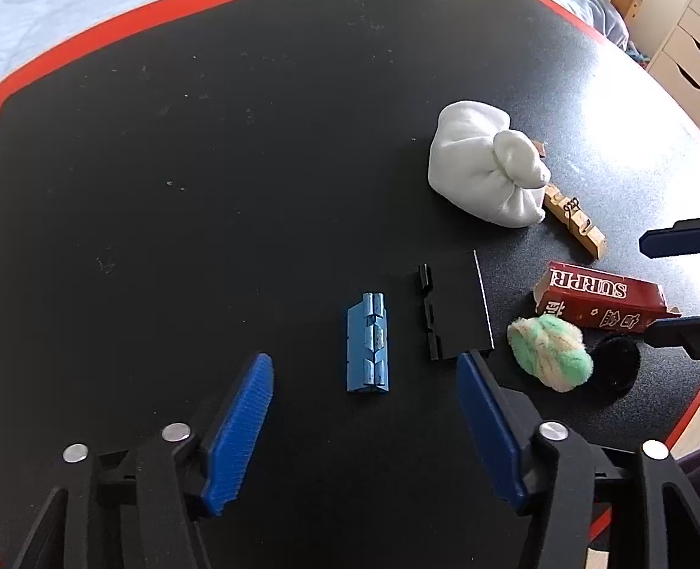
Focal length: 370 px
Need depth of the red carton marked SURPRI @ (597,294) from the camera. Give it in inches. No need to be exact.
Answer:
Depth: 5 inches.
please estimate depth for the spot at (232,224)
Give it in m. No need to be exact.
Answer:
Depth: 0.16 meters.
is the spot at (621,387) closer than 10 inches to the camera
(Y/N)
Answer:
Y
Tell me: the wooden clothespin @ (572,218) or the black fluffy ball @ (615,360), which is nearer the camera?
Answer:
The black fluffy ball is closer.
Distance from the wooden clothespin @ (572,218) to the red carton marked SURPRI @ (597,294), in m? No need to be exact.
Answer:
About 0.05 meters, straight-line.
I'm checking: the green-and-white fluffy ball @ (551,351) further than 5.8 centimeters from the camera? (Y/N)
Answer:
Y
